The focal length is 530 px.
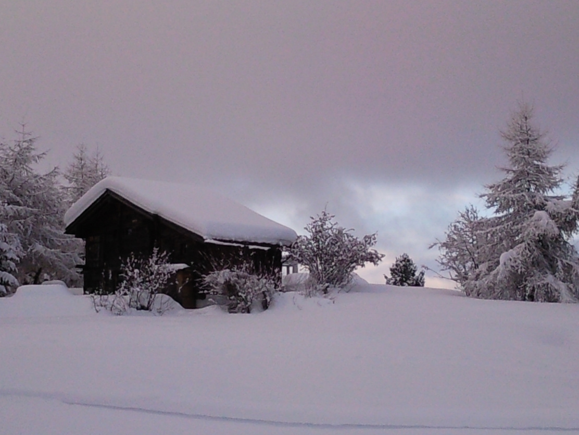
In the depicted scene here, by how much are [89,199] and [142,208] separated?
143 inches

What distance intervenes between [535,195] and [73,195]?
29.3m

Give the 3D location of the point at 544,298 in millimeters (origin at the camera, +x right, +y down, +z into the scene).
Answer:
(9691, 3053, 19994)

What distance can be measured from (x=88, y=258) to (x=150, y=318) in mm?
12191

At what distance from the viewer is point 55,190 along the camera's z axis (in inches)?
1260

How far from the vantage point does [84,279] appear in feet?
79.8

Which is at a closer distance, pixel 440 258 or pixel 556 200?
pixel 556 200

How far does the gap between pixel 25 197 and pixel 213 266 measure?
18.2 m

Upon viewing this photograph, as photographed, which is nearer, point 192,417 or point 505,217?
point 192,417

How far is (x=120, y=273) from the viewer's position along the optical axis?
72.1ft

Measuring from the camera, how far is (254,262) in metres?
19.8

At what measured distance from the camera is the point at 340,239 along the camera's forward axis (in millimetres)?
18102

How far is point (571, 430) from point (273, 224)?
16356 mm

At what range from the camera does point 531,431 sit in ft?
18.4

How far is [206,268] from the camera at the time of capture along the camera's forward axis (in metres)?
18.6

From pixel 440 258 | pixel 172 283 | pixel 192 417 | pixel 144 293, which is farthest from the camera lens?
pixel 440 258

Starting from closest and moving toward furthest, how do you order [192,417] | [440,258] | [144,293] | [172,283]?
[192,417] → [144,293] → [172,283] → [440,258]

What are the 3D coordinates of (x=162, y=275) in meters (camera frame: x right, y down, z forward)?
(-3.76, 1.71, 15.87)

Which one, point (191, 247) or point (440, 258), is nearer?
point (191, 247)

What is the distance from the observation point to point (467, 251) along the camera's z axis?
27475mm

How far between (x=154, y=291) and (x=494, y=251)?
1397 cm

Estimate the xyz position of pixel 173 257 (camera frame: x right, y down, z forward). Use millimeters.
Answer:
(-4216, 1469, 19452)

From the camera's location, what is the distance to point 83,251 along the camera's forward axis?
1307 inches
